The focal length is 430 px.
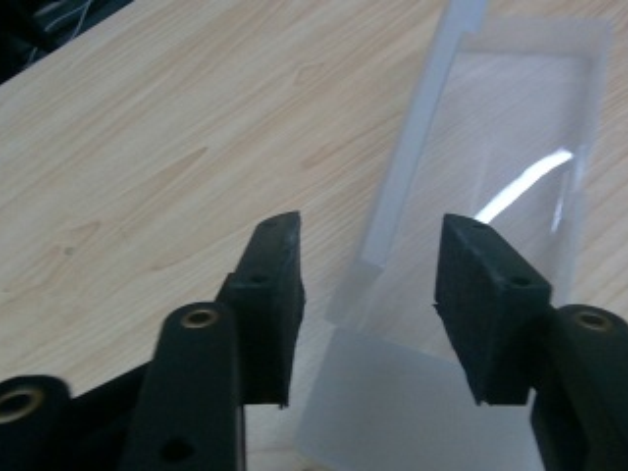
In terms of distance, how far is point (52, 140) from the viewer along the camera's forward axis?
0.291 meters

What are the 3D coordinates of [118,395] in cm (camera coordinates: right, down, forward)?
(-3.1, 2.5, 6.9)

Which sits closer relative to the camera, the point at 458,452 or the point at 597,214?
the point at 458,452

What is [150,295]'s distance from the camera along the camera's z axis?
21.0cm

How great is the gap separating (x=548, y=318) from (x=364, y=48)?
0.216 meters

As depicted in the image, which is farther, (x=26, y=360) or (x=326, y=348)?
(x=26, y=360)

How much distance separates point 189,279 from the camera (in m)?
0.207

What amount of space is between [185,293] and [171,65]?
0.172 metres

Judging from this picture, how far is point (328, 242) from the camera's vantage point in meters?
0.195

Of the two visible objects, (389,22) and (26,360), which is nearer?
(26,360)

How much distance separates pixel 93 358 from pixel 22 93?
241mm

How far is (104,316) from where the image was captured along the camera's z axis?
211mm

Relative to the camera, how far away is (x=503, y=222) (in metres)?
0.175

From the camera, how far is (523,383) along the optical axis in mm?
77

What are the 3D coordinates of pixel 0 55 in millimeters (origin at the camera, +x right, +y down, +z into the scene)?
(-952, -548, 1331)

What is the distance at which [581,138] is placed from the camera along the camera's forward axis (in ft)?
0.597

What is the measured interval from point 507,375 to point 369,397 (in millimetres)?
91
